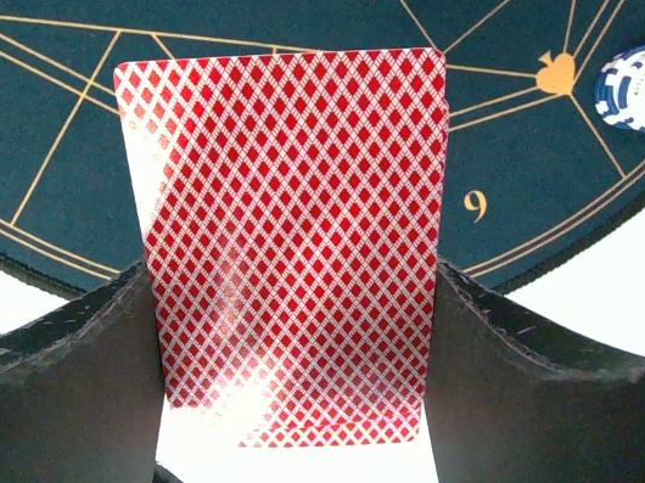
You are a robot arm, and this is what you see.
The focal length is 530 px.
what depth is the red-backed card at pixel column 285, row 145 at
10.3 centimeters

13 centimeters: is the red-backed card at pixel column 285, row 145 wider than that? (yes/no)
no

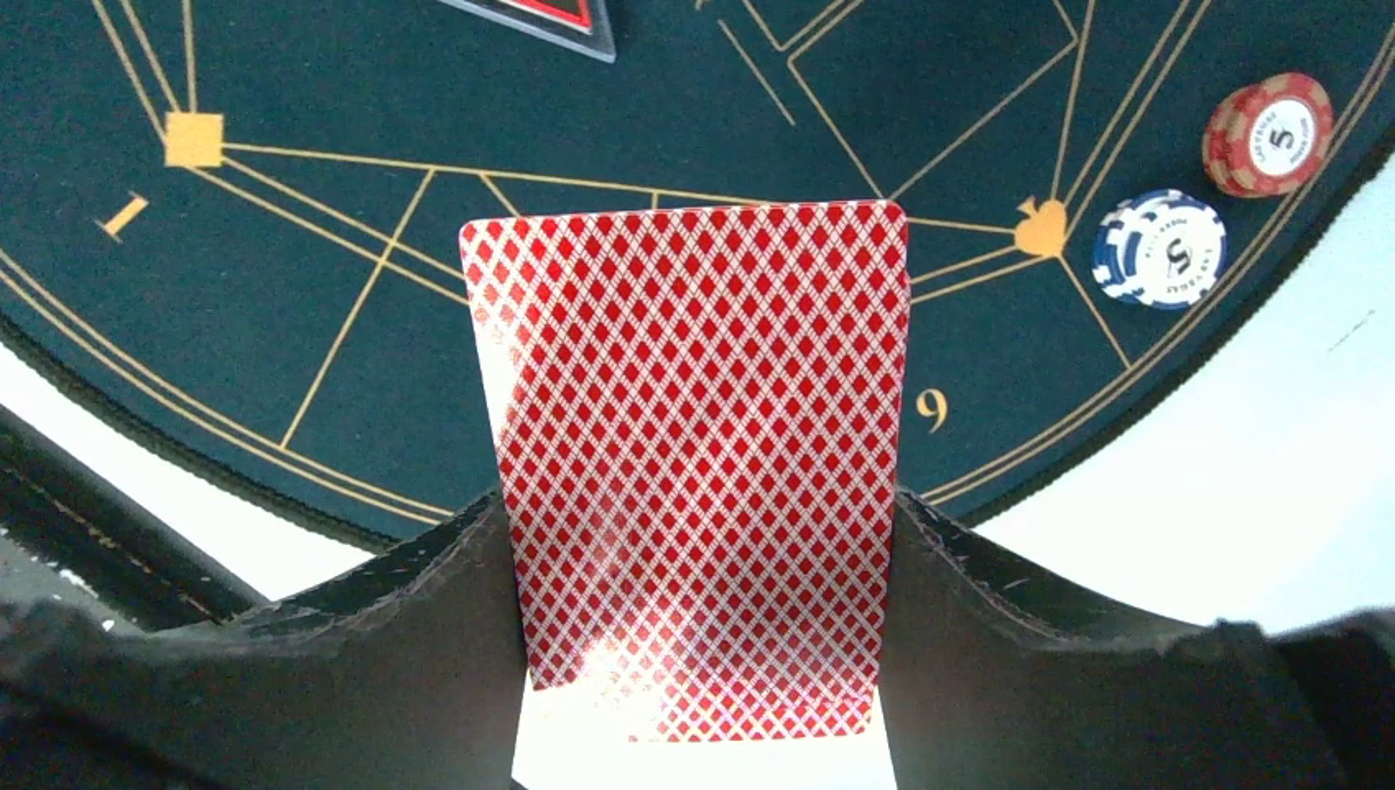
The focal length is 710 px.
what depth is the red-backed card at pixel column 690, row 329 at
10.2 centimeters

